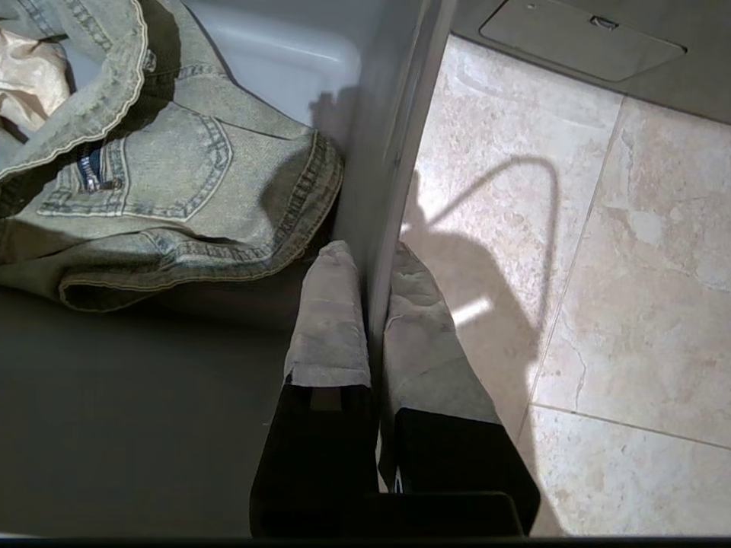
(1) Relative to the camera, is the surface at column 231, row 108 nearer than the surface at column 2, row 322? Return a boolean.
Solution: false
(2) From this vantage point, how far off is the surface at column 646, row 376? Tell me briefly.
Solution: About 72.3 centimetres.
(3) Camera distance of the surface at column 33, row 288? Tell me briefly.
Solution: 23.0 centimetres.
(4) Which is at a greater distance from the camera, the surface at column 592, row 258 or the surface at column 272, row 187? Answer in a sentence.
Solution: That's the surface at column 592, row 258.
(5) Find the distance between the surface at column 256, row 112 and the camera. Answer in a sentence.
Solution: The depth is 25.7 centimetres.
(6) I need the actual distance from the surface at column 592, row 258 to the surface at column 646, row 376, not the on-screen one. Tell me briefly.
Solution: About 19.2 centimetres, straight-line.
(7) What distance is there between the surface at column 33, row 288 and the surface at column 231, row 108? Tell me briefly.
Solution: Just about 13.8 centimetres.
